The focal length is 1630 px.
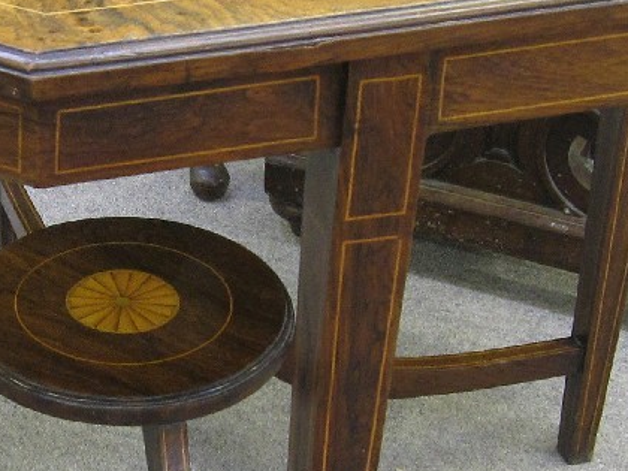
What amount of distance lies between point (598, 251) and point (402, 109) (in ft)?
2.70

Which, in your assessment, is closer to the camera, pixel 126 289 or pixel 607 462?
pixel 126 289

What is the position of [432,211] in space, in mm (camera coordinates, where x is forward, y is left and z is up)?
(2194, -157, 32)

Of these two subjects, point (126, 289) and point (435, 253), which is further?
point (435, 253)

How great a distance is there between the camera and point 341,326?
44.7 inches

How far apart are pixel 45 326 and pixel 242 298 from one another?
7.6 inches

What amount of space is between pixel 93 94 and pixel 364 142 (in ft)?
0.60

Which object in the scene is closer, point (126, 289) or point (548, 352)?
point (126, 289)

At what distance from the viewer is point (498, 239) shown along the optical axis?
7.17ft

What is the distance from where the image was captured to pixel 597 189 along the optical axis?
1785mm

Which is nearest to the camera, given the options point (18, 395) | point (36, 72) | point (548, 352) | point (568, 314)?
point (36, 72)

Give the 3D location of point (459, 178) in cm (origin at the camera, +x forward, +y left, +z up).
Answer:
(224, -20, 8)

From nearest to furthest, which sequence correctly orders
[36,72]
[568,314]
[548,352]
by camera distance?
[36,72] → [548,352] → [568,314]

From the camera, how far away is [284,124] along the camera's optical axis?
1032mm

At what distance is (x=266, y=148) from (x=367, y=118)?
66mm

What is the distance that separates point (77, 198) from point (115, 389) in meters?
0.97

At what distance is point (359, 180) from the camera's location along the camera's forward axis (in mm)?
1070

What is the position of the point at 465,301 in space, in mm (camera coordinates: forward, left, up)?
(2209, -201, -88)

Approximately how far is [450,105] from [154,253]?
0.63m

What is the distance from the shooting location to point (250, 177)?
8.08 ft

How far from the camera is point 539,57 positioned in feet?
3.48

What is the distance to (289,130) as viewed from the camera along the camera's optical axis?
1036 millimetres

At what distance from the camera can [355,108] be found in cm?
104
